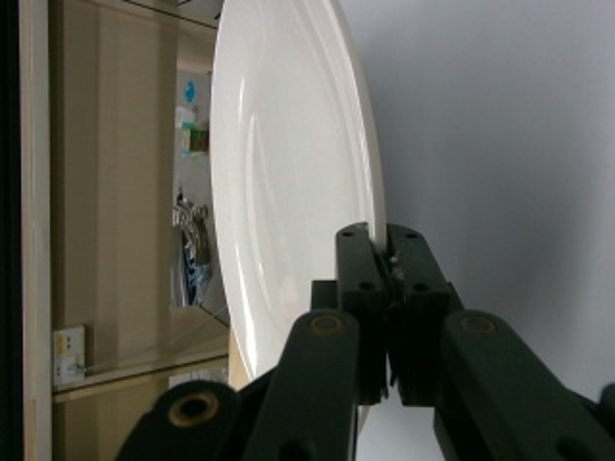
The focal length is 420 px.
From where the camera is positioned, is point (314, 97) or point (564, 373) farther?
point (314, 97)

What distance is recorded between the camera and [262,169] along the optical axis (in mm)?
224

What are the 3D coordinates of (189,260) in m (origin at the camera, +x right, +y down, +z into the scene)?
(-0.570, 0.146, 2.089)

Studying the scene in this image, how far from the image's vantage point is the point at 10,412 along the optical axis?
875mm

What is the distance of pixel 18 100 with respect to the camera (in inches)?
31.49

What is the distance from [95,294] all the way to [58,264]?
137 mm

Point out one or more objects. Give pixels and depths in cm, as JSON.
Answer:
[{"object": "plate", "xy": [291, 173], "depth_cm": 20.5}]

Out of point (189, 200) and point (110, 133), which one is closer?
point (110, 133)

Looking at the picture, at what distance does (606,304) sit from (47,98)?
1.352 m

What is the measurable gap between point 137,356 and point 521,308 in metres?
1.465

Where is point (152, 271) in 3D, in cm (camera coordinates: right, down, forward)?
(-50.3, 13.6, 141.2)

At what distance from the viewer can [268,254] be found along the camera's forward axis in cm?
22.8

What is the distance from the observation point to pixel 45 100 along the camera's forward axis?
1.143m

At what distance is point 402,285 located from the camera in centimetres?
8.1

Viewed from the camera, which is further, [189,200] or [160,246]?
[189,200]

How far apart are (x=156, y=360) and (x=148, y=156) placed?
2.228ft

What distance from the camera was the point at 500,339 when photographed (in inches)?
2.54

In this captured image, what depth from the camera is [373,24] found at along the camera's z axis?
0.663ft
